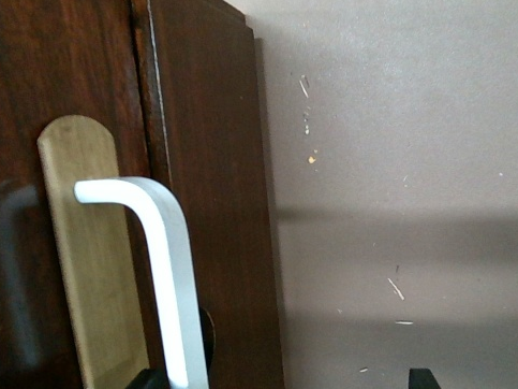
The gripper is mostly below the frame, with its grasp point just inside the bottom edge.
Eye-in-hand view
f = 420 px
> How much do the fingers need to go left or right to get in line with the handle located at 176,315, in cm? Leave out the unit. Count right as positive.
-3.4
